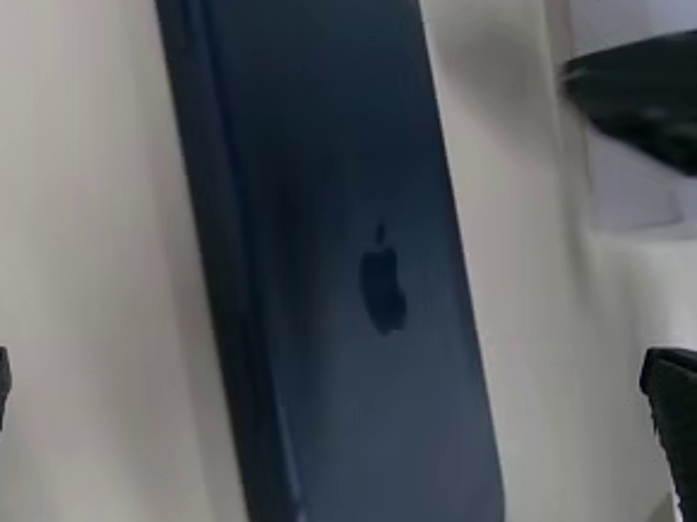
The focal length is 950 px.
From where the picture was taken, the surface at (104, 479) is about 0.12 metres away.
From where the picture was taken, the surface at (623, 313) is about 0.34 metres away.
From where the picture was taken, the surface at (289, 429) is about 0.14 metres away.
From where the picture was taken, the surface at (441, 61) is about 0.24 metres away.
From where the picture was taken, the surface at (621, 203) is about 0.32 metres away.
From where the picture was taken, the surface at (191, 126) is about 0.14 metres away.
